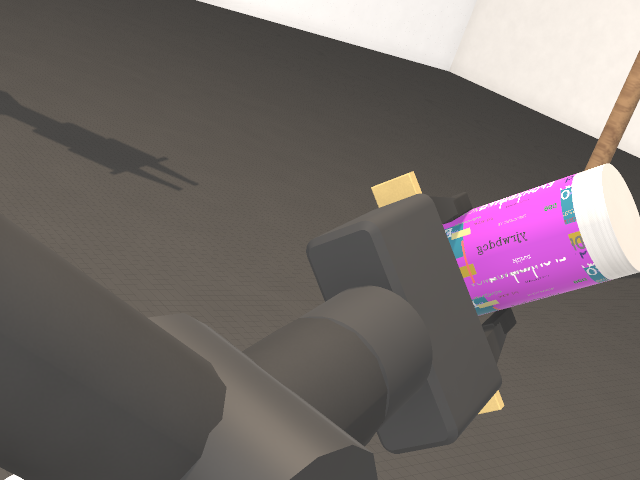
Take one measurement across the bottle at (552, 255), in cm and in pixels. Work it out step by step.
Actual size ≈ 5.4 cm
Endpoints: (530, 189), (564, 291)
Size in the image = √((564 - 530)² + (291 - 189)²) = 108 px
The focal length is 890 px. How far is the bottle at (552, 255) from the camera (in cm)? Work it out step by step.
Depth = focal length × actual size / size in the image = 890 × 5.4 / 108 = 44.5 cm
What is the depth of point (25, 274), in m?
0.207
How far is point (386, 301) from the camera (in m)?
0.346
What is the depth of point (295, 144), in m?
1.596
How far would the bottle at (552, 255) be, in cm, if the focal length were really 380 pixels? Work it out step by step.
Depth = focal length × actual size / size in the image = 380 × 5.4 / 108 = 19.0 cm
